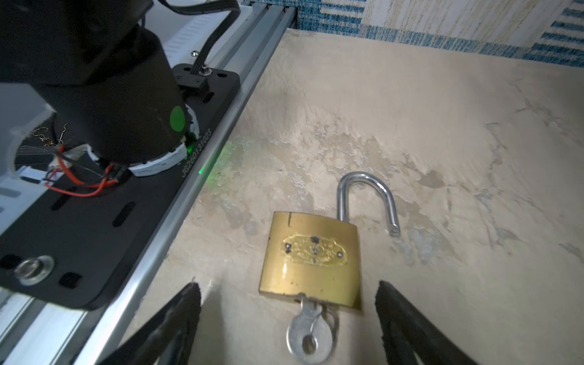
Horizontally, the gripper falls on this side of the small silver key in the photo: left
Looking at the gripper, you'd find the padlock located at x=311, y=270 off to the right in this shot.
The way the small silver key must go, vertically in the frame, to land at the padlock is up.
